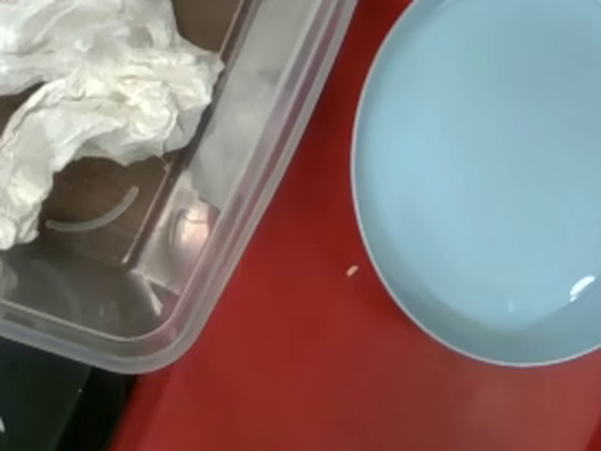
camera-to-spot at pixel (x=509, y=7) distance (cm) = 32
est. distance the spot at pixel (x=188, y=192) to the spot at pixel (x=331, y=416) (cm) = 12
depth of the spot at pixel (x=188, y=192) (cm) = 27
depth reading for the spot at pixel (x=331, y=416) (cm) = 32
